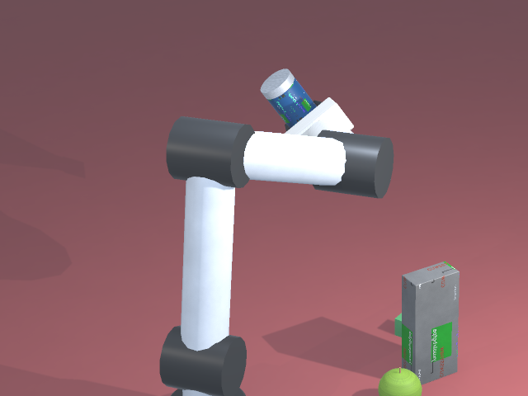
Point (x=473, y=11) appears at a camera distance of 3.9 meters.
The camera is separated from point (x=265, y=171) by 2.0 meters.
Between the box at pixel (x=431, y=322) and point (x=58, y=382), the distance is 0.6 meters.
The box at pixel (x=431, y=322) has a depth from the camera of 2.2 meters.
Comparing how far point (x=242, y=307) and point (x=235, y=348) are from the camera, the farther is point (x=242, y=307).
